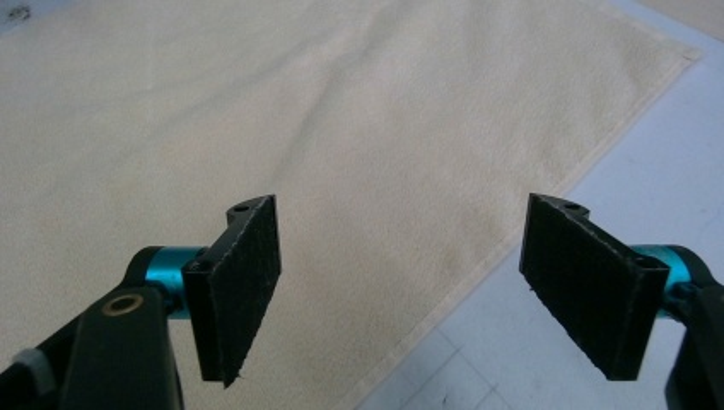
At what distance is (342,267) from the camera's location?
17.5 cm

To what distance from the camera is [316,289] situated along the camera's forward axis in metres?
0.171

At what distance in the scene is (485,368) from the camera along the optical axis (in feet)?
0.500

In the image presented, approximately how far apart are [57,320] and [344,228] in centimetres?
14.0

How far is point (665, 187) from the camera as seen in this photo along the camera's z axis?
18.8 cm

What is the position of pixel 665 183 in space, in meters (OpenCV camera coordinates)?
(0.156, -0.011, 0.189)

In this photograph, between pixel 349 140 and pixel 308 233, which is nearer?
pixel 308 233

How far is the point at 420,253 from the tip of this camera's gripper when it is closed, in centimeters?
6.9

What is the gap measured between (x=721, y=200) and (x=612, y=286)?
176 millimetres

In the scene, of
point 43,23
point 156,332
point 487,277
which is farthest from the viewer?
point 43,23

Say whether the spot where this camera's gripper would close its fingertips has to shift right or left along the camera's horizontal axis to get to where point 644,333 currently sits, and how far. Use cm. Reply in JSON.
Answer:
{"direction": "right", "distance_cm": 4.2}

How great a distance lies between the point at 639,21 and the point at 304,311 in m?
0.285

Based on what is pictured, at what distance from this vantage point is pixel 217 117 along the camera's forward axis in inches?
8.81

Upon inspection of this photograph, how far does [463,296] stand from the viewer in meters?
0.167

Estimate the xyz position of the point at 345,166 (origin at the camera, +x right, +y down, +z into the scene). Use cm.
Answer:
(-0.9, -2.1, 20.2)

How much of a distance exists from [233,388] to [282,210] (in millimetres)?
83

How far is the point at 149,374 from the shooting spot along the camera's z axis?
0.048m

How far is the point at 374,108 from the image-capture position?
22.0cm

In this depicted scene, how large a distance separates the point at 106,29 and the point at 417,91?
0.232 metres

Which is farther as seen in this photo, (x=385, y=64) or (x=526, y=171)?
(x=385, y=64)

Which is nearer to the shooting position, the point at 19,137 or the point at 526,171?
the point at 526,171

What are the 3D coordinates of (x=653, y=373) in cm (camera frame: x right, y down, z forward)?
(11.8, 6.8, 14.9)

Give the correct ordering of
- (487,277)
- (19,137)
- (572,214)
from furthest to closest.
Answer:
1. (19,137)
2. (487,277)
3. (572,214)

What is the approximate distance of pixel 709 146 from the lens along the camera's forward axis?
19.9 cm

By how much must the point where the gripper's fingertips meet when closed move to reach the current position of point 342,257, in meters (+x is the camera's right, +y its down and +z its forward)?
(-0.018, 0.019, 0.065)

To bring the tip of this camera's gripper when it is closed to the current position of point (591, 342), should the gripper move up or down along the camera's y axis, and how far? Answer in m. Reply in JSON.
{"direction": "down", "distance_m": 0.021}

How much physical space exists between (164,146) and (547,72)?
0.235 metres
